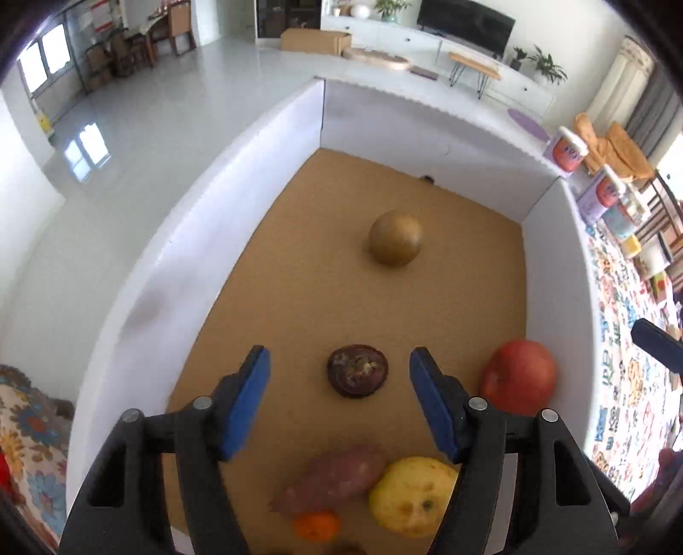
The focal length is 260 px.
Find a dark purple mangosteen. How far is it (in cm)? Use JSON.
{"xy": [357, 370], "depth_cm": 15.2}
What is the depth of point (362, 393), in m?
0.153
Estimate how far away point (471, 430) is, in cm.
6.5
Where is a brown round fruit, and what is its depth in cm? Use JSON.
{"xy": [396, 239], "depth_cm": 19.5}
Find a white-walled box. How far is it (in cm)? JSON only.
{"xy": [205, 239], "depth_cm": 15.6}
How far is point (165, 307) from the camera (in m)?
0.133
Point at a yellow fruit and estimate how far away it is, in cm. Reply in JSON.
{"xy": [412, 495], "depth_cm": 10.6}
